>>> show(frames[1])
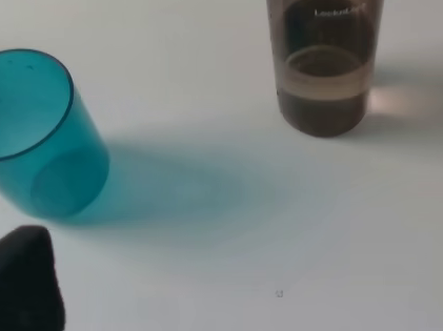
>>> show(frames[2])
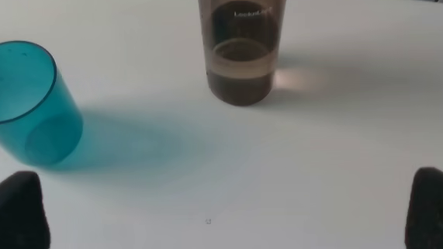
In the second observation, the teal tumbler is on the left.
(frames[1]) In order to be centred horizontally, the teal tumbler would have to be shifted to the right.
